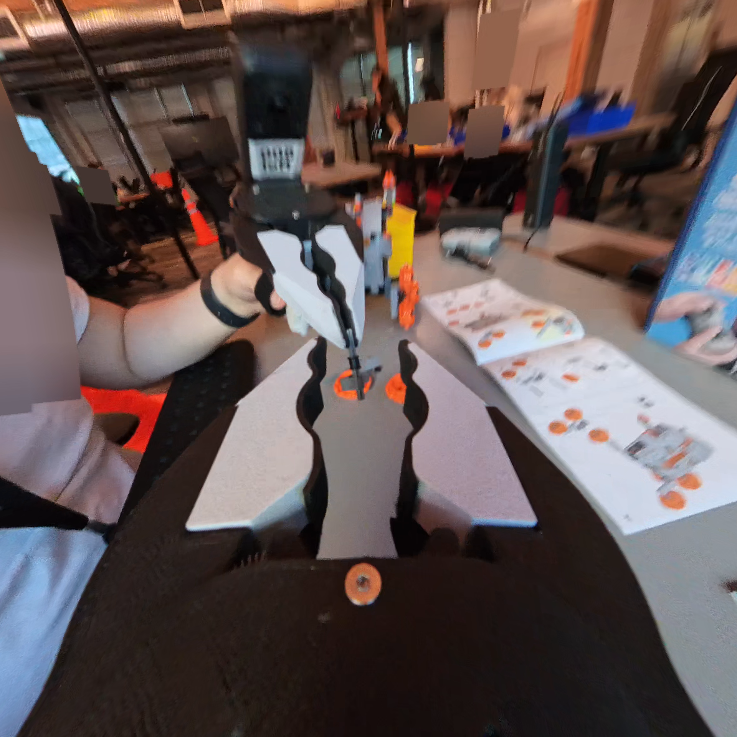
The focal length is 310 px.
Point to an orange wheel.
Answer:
(346, 386)

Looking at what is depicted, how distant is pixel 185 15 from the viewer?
4318 millimetres

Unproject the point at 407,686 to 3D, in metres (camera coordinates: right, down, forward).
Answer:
(0.005, 0.041, 0.040)

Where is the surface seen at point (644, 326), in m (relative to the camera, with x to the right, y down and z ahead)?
(0.294, -0.044, 0.329)

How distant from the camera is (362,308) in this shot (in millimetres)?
197

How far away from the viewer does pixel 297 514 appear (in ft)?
0.23

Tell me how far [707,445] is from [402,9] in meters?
3.47

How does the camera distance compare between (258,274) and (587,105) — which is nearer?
(258,274)

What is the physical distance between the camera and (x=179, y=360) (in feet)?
1.22

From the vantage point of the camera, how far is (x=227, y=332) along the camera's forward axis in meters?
0.36

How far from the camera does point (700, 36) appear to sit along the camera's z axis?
4611 mm

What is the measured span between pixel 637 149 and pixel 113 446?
3.53 metres

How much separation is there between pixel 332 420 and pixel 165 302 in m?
0.25

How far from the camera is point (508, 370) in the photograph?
12.20 inches

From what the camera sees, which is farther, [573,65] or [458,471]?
[573,65]

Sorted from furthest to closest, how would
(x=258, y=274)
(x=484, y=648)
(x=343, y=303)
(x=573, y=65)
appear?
(x=573, y=65), (x=258, y=274), (x=343, y=303), (x=484, y=648)

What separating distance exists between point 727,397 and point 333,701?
366 millimetres

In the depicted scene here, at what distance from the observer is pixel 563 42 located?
4500 mm
